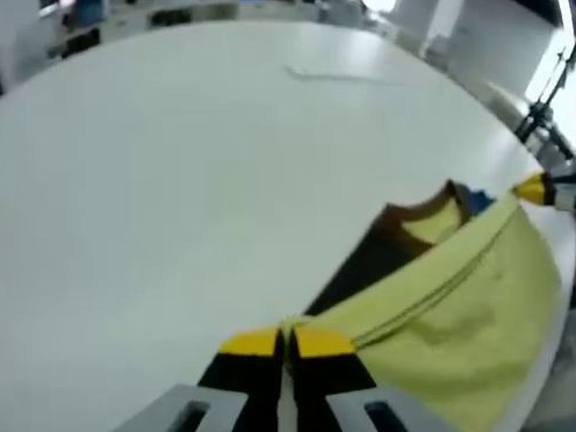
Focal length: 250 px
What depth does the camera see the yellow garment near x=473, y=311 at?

around 145 millimetres

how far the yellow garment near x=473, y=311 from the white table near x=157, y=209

around 266 millimetres

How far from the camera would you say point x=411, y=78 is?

around 517 millimetres

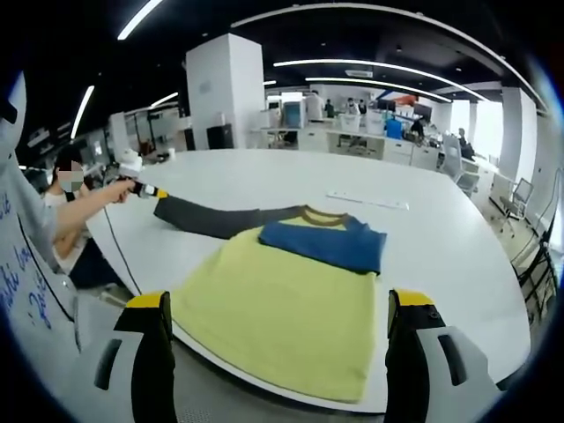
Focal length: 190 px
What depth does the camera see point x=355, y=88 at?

around 5025 millimetres

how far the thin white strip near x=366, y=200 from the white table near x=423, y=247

around 266 millimetres

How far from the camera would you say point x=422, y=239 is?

around 392 millimetres

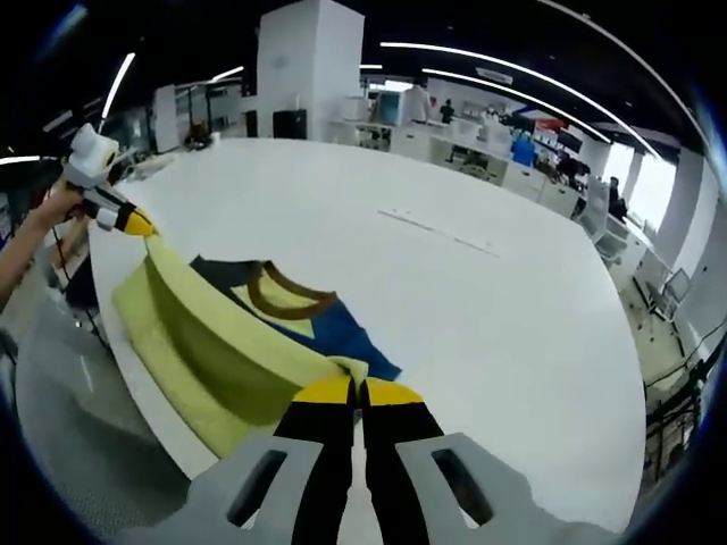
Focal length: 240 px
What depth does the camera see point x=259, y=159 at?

around 867 millimetres

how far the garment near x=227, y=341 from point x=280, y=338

around 50 millimetres

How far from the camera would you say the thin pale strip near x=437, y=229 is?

around 496 millimetres

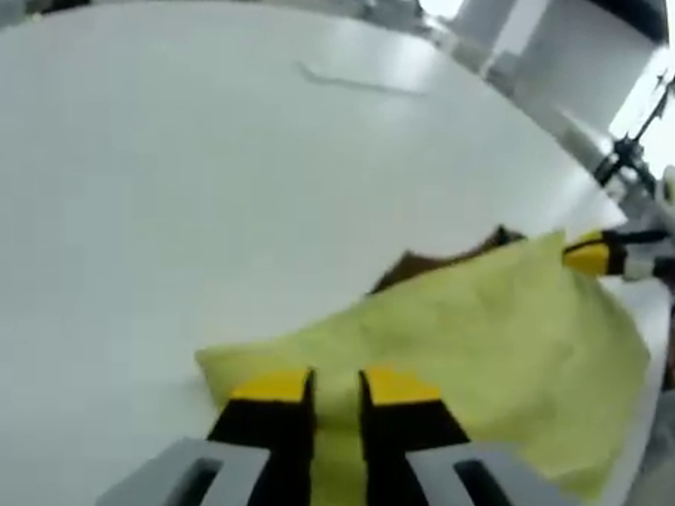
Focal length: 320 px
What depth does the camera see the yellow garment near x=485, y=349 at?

around 169 millimetres

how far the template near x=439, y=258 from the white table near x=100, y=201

around 226 millimetres

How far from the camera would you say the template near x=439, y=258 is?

around 207 millimetres

